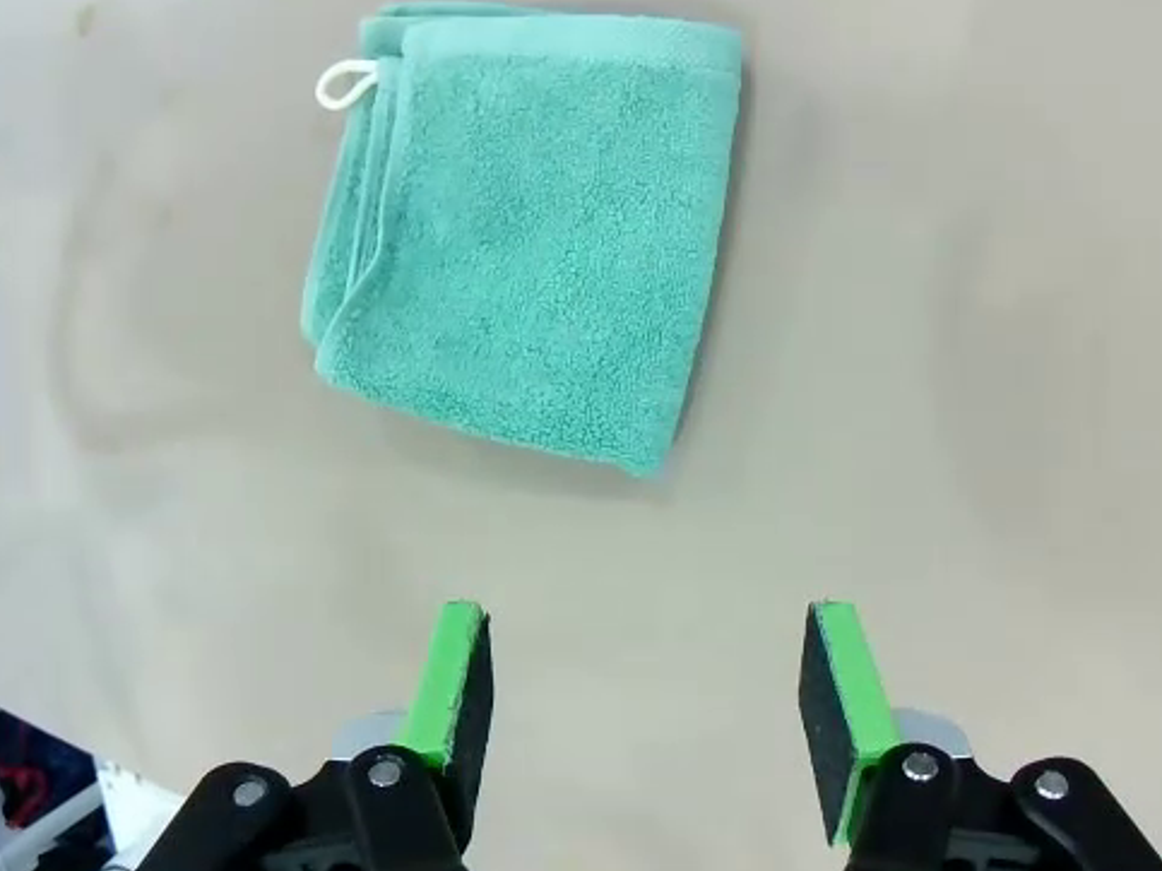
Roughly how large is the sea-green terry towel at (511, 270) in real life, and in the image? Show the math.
Physical size: about 17.9 cm
Endpoints: (475, 431), (569, 16)
Size in the image = sqrt((569 - 475)^2 + (431 - 16)^2) = 426 px
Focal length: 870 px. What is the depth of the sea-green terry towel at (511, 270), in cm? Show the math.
Depth = focal length * physical size / size in the image = 870 * 17.9 / 426 = 36.6 cm
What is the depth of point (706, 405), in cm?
36.7
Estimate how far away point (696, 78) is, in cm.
32.8
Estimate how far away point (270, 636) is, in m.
0.45
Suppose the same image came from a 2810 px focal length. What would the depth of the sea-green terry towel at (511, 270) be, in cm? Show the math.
Depth = focal length * physical size / size in the image = 2810 * 17.9 / 426 = 118.1 cm
